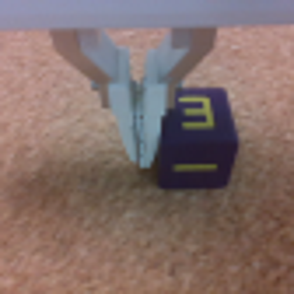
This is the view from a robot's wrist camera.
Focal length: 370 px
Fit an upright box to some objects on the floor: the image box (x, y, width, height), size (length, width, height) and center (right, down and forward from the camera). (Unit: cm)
1. purple cube: [158, 88, 80, 101], [4.4, 3.7, 2.9], [2.4, -0.4, 18.7] cm

